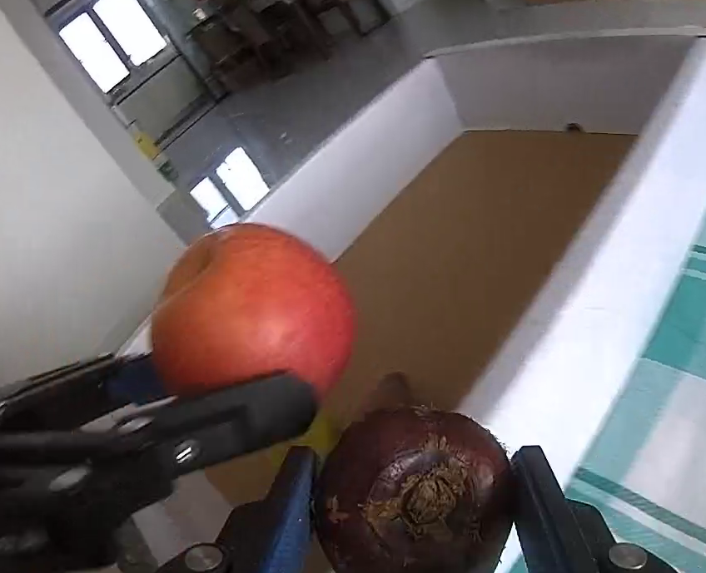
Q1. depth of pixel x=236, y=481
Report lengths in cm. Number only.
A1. 33.8

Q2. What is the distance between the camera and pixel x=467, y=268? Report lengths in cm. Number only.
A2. 37.9

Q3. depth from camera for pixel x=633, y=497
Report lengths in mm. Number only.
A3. 206

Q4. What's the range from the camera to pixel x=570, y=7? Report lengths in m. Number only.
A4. 2.246

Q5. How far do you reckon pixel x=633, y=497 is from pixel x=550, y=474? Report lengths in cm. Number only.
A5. 15.8

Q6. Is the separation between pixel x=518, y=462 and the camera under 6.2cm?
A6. No.

